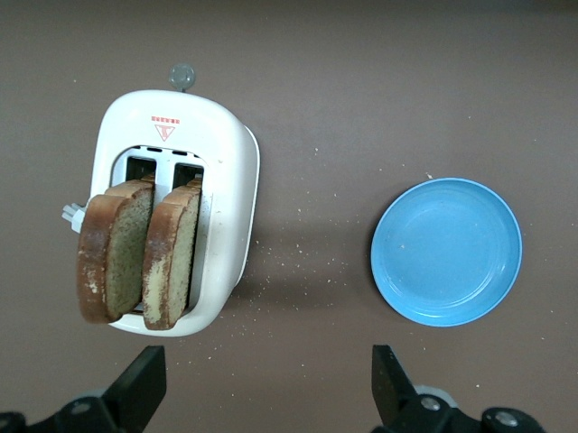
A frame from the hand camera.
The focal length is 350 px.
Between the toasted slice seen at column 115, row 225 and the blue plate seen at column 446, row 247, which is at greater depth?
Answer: blue plate
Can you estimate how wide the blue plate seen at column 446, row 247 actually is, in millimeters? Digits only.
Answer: 196
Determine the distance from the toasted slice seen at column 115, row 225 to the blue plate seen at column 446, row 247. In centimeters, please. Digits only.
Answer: 40.6
